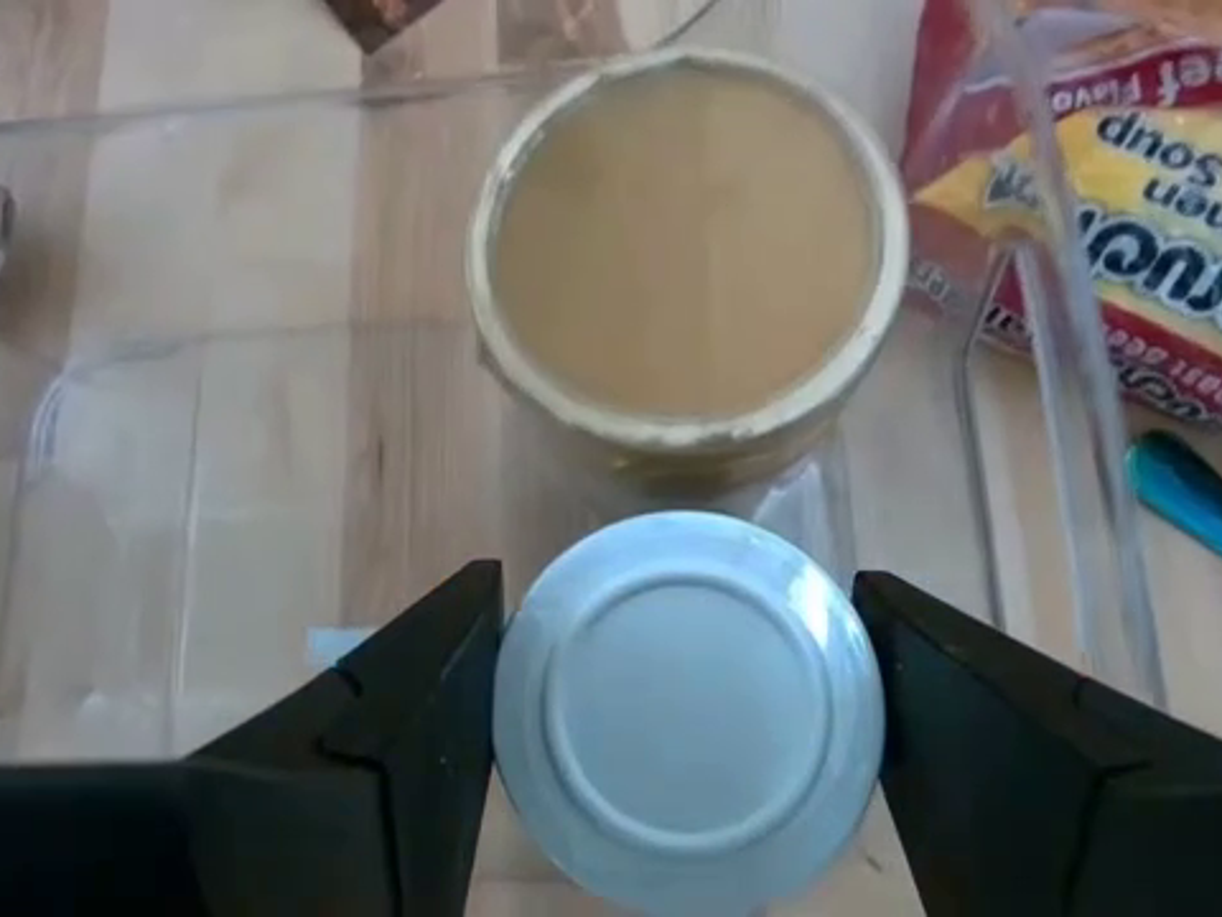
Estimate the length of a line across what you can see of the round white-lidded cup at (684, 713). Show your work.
Real size ≈ 4.2 cm
Opposite edges: (495, 713), (882, 713)
Size in the image = 882 − 495 = 387 px
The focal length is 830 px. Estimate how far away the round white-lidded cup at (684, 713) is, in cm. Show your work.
Distance from the camera = focal length × real size / size in the image = 830 × 4.2 / 387 = 9.0 cm
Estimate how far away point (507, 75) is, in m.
0.254
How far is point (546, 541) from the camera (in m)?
0.218
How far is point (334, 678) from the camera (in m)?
0.072
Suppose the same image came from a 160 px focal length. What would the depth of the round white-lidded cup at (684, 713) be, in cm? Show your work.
Distance from the camera = focal length × real size / size in the image = 160 × 4.2 / 387 = 1.7 cm
